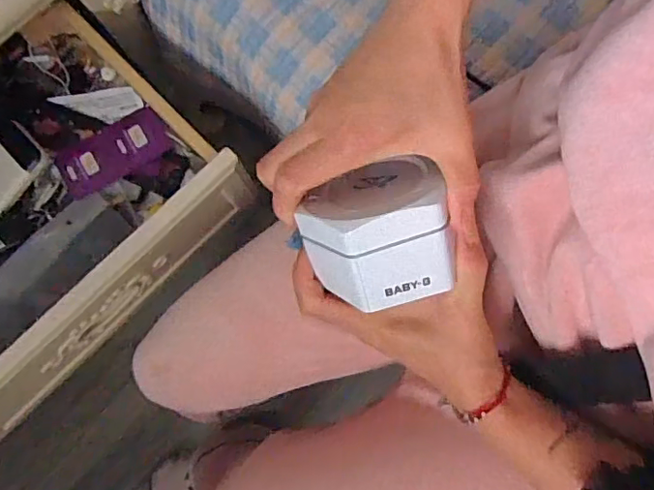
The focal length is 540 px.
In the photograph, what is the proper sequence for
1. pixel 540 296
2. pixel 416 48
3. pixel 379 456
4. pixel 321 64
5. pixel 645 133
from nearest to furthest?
1. pixel 645 133
2. pixel 416 48
3. pixel 540 296
4. pixel 379 456
5. pixel 321 64

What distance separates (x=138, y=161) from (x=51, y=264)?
5.54 inches

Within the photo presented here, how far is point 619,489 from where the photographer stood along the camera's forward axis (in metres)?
0.273

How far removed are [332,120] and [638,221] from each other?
0.164 meters

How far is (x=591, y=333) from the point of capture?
12.94 inches

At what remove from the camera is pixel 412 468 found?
40.7 cm

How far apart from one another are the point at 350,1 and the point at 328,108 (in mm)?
288

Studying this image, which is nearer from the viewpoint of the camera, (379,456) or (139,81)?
(379,456)

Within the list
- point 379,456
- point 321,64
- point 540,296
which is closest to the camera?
point 540,296

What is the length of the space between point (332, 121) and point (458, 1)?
90 mm

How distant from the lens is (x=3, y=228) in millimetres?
577

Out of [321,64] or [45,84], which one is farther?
[45,84]

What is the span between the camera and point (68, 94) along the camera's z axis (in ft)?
2.012

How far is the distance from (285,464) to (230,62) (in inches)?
15.53

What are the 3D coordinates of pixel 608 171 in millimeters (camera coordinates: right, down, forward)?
(143, -37, 274)

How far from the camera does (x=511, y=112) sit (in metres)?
0.396

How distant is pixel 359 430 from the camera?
462 mm

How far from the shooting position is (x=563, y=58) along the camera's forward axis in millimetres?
371

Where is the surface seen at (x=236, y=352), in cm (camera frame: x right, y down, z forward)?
(-7.4, 8.8, 44.6)

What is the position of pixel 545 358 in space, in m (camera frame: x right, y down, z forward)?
(0.142, 0.074, 0.353)

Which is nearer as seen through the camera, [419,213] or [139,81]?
[419,213]

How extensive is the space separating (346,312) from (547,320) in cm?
13.1

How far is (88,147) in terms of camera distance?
0.593 meters
